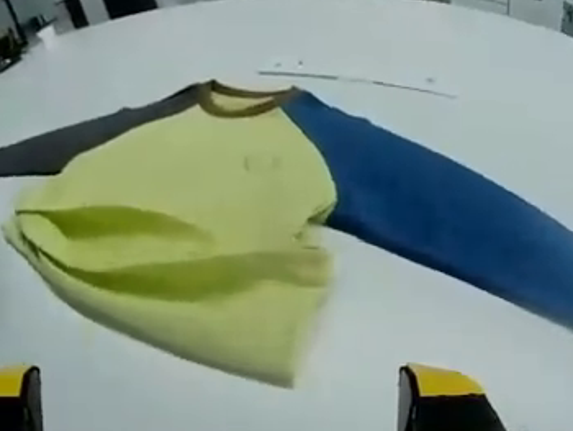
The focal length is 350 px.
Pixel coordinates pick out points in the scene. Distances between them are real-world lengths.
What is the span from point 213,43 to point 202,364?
0.63m

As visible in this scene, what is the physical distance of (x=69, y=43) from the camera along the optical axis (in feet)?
3.35

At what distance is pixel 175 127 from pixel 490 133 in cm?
37.6

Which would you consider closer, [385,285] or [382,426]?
[382,426]

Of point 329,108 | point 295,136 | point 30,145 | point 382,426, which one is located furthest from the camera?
point 30,145

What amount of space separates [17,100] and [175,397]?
0.89 metres

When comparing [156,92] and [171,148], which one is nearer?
[171,148]

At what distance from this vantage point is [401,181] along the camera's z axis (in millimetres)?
297

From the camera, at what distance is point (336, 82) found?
44.6cm

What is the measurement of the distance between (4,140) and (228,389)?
0.65 m

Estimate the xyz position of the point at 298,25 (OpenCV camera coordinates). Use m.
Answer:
(0.041, -0.397, 0.655)

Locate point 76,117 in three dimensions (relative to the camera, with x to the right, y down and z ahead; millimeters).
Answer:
(-348, -171, 491)

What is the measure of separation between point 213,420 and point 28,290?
0.709 ft

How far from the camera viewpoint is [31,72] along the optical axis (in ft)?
2.77

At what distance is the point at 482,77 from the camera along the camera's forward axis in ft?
1.43

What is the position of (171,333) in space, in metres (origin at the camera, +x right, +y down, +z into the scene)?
(-0.074, 0.078, 0.209)

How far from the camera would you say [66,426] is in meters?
0.17

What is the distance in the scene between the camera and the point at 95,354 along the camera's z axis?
20.8 cm

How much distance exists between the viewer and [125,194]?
30.3cm

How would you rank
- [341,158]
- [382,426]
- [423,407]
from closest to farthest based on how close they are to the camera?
1. [423,407]
2. [382,426]
3. [341,158]

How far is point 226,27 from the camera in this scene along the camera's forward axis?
0.71 metres

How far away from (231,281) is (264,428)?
9.9cm
